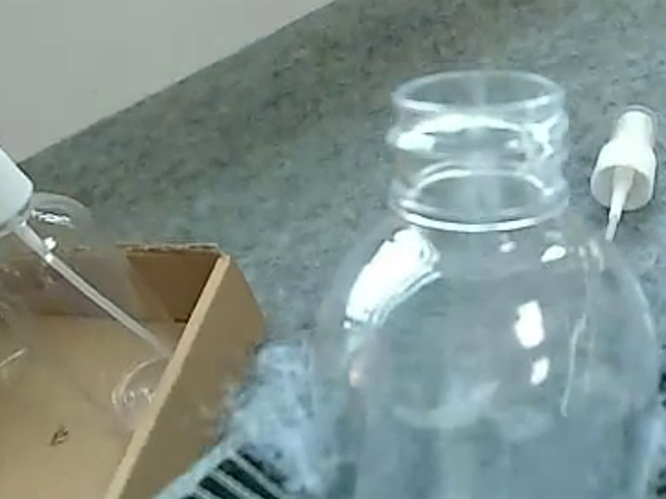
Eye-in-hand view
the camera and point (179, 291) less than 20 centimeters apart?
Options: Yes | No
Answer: No
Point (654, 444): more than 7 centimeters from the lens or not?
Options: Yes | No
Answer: Yes
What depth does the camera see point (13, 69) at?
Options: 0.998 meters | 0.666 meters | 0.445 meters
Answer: 0.445 meters
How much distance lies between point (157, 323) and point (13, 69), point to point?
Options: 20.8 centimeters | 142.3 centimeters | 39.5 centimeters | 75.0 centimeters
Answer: 20.8 centimeters
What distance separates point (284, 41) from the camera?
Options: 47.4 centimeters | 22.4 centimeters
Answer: 47.4 centimeters
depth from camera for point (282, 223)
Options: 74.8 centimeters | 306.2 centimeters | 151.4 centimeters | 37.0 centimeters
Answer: 37.0 centimeters
